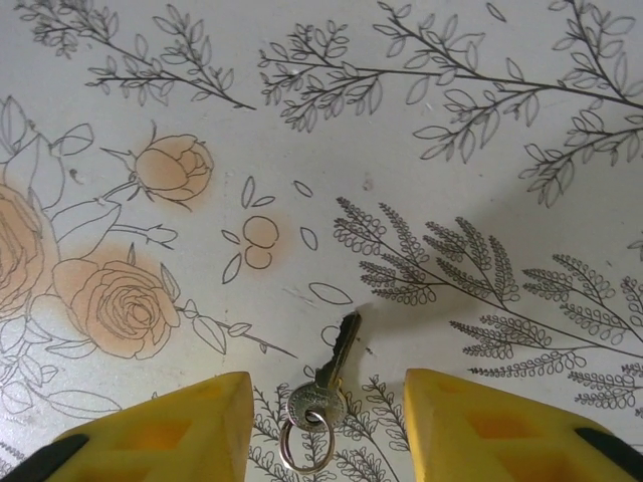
Operator: Which one is closer to the lens, the point at 193,375 or the point at 152,436, in this image?
Robot: The point at 152,436.
Operator: The point at 193,375 and the point at 65,227: distance (inches)? No need to be exact.
Robot: 2 in.
Operator: Depth of the point at 308,323 from the viewer (inches)? No need to be exact.
Robot: 4 in.
Operator: Is the point at 65,227 farther from the camera than the point at 515,405, or is it the other way around?
Robot: The point at 65,227.
Operator: Report the point-to-point distance between the point at 365,358 and the point at 152,436. Give it in inches. No need to be exact.
Robot: 2 in.
